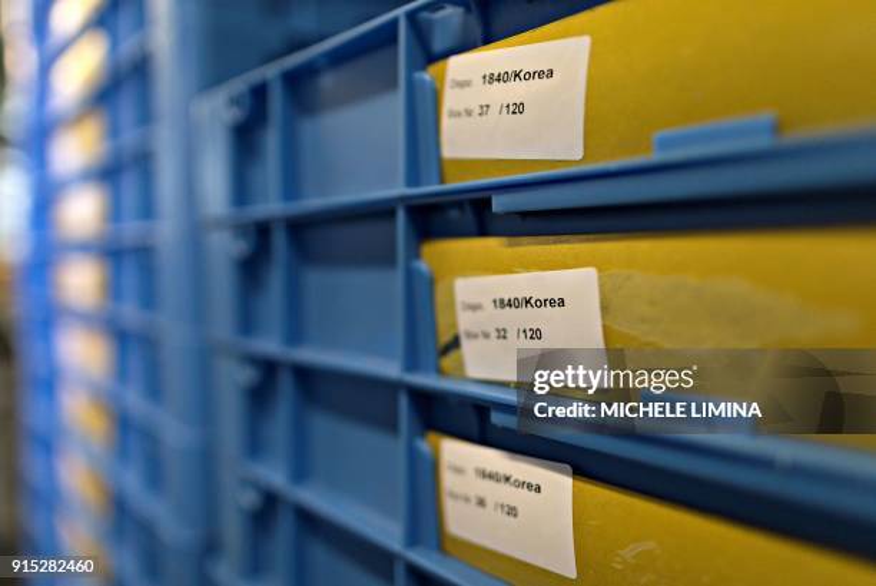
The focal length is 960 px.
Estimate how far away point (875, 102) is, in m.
0.322
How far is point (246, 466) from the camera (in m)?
0.539
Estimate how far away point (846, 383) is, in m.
0.331
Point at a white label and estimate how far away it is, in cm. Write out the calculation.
Position in the image: (517, 102)
Edge pixels: (441, 123), (586, 82)
Size in the image = √((586 - 441)² + (123 - 82)²) = 151 px
Actual size ≈ 6.2 cm
Depth = focal length · actual size / size in the image = 960 · 6.2 / 151 = 39.4 cm
